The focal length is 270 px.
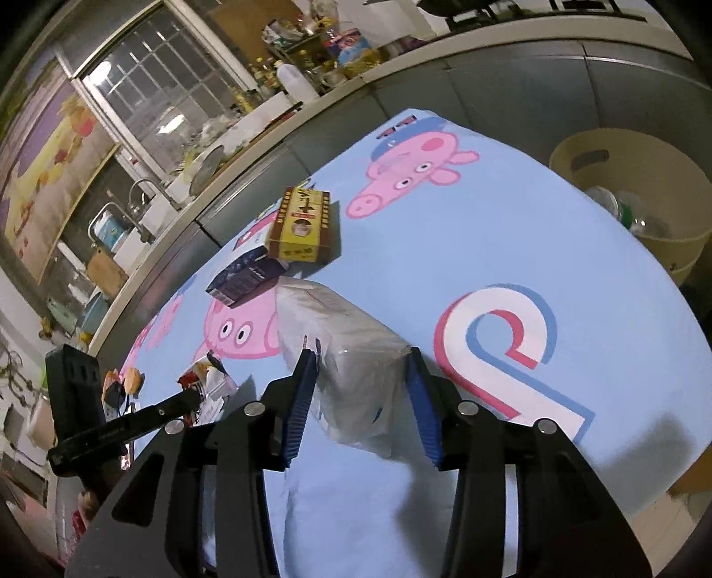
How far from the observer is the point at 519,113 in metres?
0.438

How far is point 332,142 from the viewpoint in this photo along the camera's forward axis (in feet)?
2.752

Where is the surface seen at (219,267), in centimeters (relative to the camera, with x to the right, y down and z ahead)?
(-17.8, -3.0, 31.7)

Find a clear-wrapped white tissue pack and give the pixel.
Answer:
(343, 329)

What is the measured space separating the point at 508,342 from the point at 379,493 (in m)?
0.112

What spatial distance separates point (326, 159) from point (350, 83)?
0.990 ft

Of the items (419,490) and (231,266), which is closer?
(419,490)

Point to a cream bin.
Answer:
[579, 151]

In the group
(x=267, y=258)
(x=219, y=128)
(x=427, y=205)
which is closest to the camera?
(x=427, y=205)

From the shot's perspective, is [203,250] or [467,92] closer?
[467,92]

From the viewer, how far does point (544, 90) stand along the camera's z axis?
1.104 ft

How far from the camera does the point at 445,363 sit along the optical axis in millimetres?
151

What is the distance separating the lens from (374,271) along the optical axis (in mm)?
229

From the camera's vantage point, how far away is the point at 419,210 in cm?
24.4

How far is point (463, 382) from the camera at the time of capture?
0.455 ft

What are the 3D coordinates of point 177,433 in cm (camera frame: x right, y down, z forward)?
(-5.4, 4.2, 6.0)

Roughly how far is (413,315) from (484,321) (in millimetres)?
50

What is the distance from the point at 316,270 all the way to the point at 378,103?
872mm

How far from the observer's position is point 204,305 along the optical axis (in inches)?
16.39
